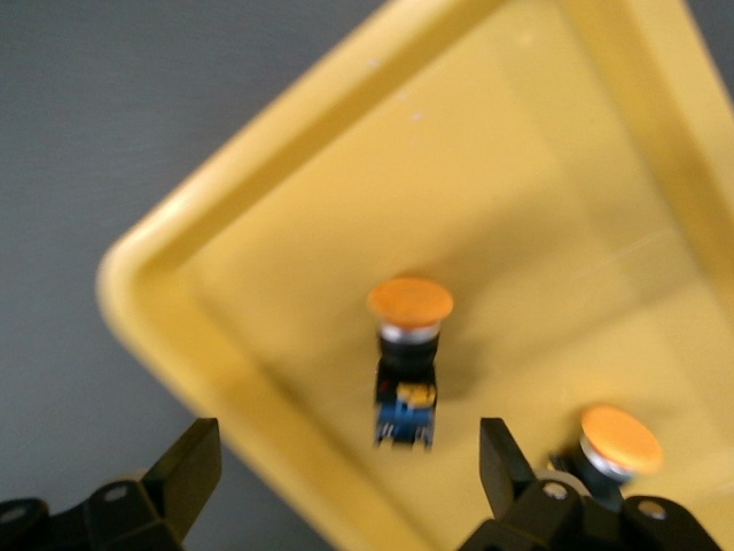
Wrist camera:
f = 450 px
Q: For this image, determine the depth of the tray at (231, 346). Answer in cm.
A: about 24.4 centimeters
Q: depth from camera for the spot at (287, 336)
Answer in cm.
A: about 24.2 centimeters
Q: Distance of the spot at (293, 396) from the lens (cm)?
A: about 25.7 centimeters
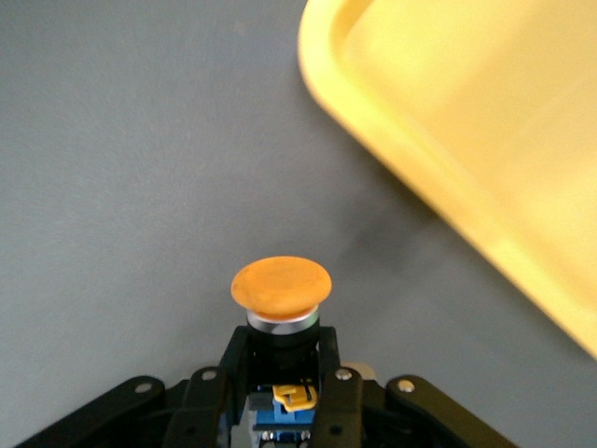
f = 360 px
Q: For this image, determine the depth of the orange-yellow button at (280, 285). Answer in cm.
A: about 13.6 centimeters
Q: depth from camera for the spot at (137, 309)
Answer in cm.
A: about 26.1 centimeters
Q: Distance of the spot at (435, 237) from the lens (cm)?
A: about 24.2 centimeters
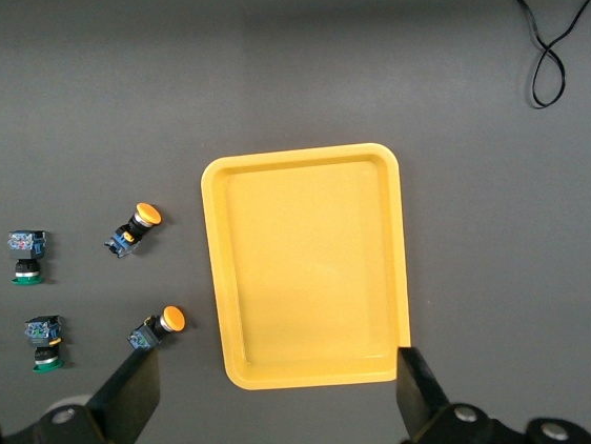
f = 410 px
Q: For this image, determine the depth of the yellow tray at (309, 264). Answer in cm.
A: about 58.6 centimeters
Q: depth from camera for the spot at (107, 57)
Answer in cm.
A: about 56.6 centimeters
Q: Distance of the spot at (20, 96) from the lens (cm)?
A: about 58.1 centimeters
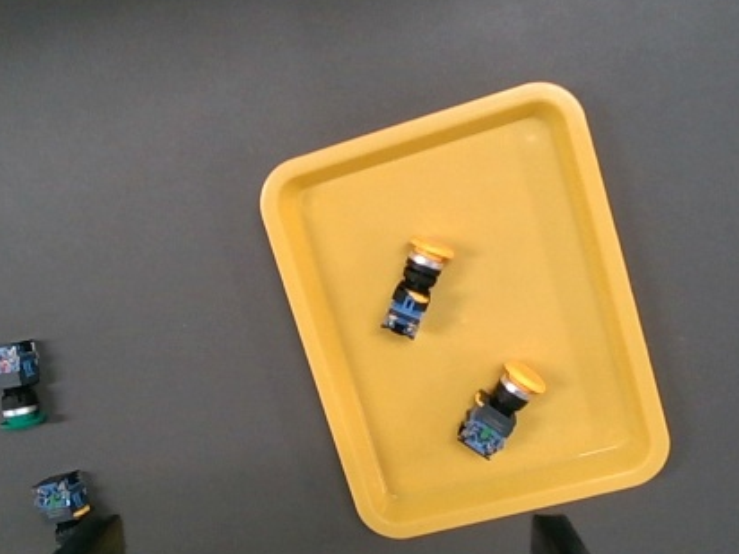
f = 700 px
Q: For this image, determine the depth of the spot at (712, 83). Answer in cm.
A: about 54.2 centimeters
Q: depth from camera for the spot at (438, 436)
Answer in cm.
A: about 60.4 centimeters
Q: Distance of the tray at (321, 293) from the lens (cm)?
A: about 59.6 centimeters
